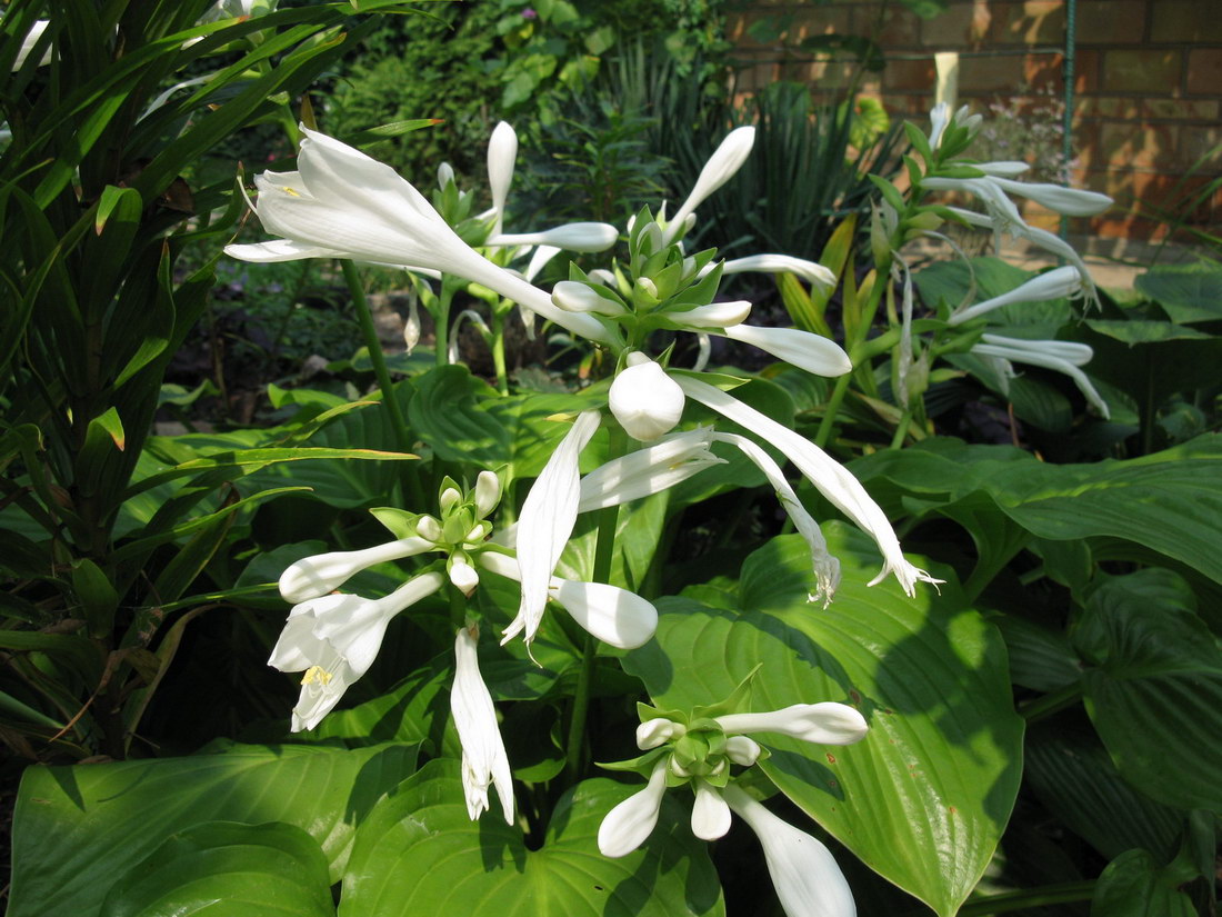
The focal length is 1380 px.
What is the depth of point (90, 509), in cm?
49.7
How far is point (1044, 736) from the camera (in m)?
0.611
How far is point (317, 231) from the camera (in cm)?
38.5
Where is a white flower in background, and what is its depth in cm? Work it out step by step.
Location: (376, 225)
Edges: (258, 178), (610, 339)
Size in pixels = √((610 − 258)² + (339 − 178)²) = 387 px
True size ≈ 10.9 cm
Depth = focal length × true size ÷ size in pixels = 1380 × 10.9 ÷ 387 = 38.9 cm
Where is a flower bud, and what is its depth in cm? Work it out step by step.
Location: (645, 400)
Edges: (631, 355), (658, 438)
Size in pixels = √((658 − 631)² + (438 − 355)²) = 87 px
True size ≈ 2.3 cm
Depth = focal length × true size ÷ size in pixels = 1380 × 2.3 ÷ 87 = 36.5 cm
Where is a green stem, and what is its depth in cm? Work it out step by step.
Location: (591, 645)
Edges: (570, 781), (619, 429)
Size in pixels = √((619 − 570)² + (781 − 429)²) = 355 px
True size ≈ 12.1 cm
Depth = focal length × true size ÷ size in pixels = 1380 × 12.1 ÷ 355 = 47.0 cm
